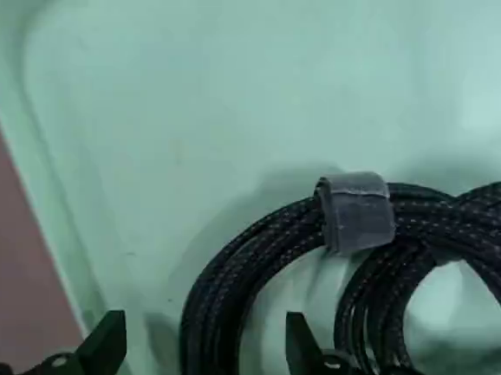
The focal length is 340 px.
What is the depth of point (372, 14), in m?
0.132
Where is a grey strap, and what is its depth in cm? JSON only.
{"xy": [354, 212], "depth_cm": 12.2}
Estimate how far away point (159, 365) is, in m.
0.176
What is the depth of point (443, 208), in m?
0.130
